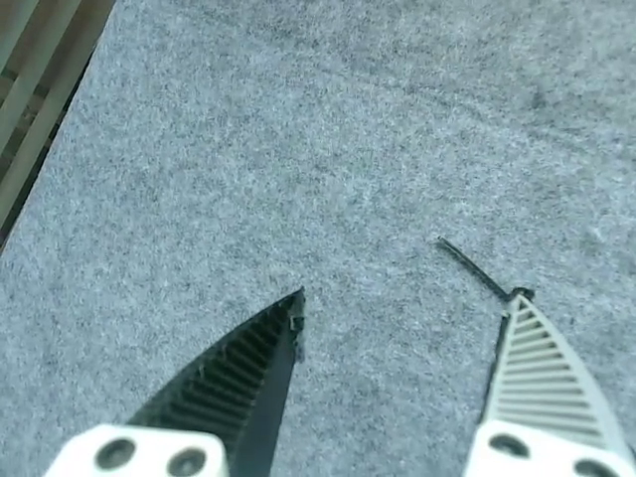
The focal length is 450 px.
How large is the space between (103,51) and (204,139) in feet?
0.359

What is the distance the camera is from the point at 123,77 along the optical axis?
279 mm

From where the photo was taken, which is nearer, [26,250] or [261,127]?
[261,127]

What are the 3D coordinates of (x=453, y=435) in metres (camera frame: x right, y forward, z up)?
(0.053, 0.175, -0.077)

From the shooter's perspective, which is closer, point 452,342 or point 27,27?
point 452,342

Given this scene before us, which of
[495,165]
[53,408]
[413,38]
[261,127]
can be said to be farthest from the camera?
[53,408]

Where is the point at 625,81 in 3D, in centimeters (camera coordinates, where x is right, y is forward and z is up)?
(11.6, 16.9, 5.9)

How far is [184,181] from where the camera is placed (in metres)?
0.248

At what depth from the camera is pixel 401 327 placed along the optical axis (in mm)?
189

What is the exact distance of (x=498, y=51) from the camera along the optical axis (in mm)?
190

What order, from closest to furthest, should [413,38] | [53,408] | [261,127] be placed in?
1. [413,38]
2. [261,127]
3. [53,408]

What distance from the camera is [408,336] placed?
0.615ft

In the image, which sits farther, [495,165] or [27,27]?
[27,27]

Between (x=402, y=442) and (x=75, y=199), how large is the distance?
0.776ft

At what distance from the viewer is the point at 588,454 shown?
0.226ft

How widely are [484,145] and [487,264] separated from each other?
0.050m

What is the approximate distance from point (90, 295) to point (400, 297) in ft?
0.604

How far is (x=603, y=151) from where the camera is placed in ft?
0.554

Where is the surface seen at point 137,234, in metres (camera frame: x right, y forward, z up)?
(-0.103, 0.256, 0.002)

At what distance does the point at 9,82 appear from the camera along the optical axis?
0.996 feet

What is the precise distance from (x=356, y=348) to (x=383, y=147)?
91 millimetres

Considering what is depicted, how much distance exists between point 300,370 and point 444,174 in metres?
0.108

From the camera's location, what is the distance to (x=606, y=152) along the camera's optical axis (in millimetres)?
168
